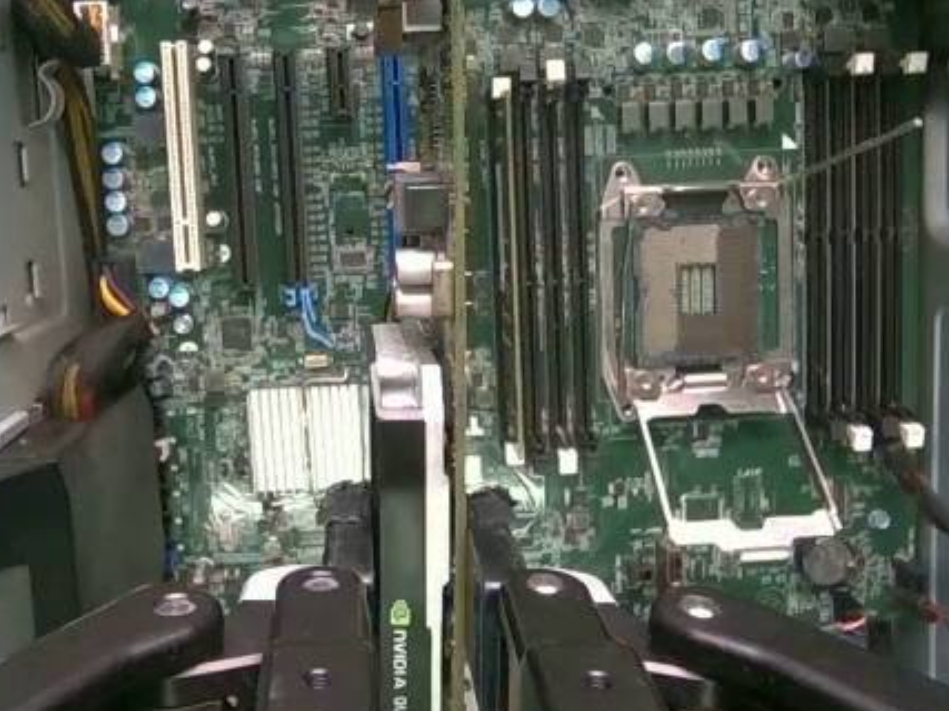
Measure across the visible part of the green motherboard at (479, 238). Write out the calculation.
True size ≈ 31.6 cm
Opposite edges: (109, 241), (914, 235)
Size in pixels = √((914 - 109)² + (241 - 235)²) = 805 px
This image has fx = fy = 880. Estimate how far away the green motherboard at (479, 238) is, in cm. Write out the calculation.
Distance = focal length × true size / size in pixels = 880 × 31.6 / 805 = 34.5 cm
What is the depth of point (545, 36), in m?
0.336
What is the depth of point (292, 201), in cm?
33.9
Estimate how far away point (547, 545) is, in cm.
35.2
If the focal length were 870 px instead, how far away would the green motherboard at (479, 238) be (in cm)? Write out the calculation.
Distance = focal length × true size / size in pixels = 870 × 31.6 / 805 = 34.2 cm
